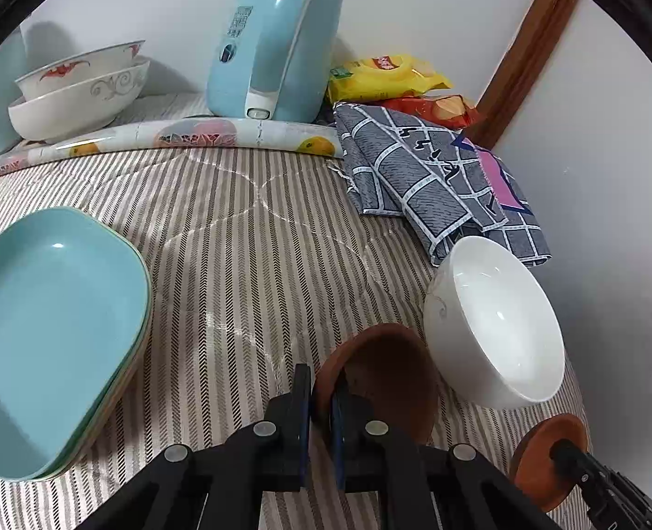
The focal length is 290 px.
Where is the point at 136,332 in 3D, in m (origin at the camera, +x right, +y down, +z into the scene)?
(-0.079, 0.026, 0.097)

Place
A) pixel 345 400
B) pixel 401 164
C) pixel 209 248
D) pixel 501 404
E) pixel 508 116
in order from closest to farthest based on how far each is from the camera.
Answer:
pixel 345 400, pixel 501 404, pixel 209 248, pixel 401 164, pixel 508 116

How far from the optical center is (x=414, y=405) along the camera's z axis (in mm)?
119

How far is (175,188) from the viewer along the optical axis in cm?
20.6

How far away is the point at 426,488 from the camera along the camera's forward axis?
4.7 centimetres

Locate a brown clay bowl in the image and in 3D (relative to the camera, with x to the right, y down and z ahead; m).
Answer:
[387, 372], at (0.031, 0.052, 0.130)

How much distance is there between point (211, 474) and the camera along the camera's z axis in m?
0.06

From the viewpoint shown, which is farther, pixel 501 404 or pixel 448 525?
pixel 501 404

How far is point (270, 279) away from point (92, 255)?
115 mm

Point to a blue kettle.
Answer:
(271, 48)

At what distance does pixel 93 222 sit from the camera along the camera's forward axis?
4.84 inches

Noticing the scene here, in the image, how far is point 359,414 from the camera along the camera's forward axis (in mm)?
81

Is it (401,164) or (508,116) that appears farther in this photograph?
(508,116)

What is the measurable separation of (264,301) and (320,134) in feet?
0.63

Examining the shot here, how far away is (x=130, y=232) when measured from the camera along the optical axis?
0.553 ft

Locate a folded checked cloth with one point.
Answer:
(434, 173)

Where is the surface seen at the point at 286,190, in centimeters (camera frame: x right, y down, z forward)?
(-3.4, -6.6, 24.3)

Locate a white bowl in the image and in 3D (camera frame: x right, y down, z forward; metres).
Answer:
(494, 321), at (0.132, 0.041, 0.192)

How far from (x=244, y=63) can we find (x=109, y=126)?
0.595 ft

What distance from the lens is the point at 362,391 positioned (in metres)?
0.13

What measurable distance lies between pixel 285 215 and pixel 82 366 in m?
0.18
